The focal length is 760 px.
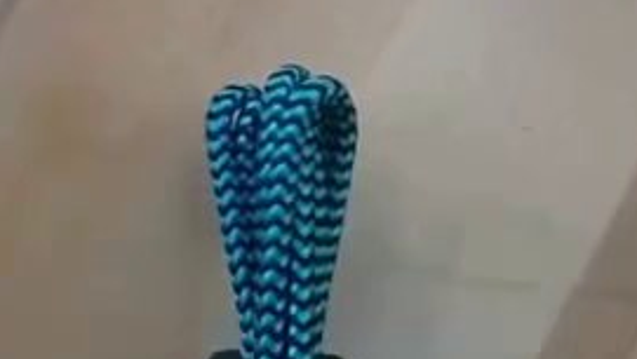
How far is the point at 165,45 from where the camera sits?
12.0 centimetres

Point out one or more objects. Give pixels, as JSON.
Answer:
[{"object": "teal cord", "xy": [278, 228]}]

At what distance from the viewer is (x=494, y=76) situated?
13.0 centimetres

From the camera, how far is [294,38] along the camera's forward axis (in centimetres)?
12.5

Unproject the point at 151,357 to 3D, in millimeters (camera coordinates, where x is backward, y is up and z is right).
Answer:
(-108, -26, -25)

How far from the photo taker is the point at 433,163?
0.407 feet

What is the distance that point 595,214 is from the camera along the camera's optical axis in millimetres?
127

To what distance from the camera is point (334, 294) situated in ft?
0.380

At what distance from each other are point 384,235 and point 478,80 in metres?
0.030

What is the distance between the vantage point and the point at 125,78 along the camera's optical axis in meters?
0.118

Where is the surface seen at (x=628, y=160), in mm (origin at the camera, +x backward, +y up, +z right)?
(-131, 3, 49)

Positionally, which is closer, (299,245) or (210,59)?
(299,245)

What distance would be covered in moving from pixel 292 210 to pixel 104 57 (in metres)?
0.043

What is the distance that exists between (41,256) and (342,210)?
0.045 meters

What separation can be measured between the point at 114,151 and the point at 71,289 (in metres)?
0.022

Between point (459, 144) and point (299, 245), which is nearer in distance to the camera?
point (299, 245)

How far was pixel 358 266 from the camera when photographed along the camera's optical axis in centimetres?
11.8
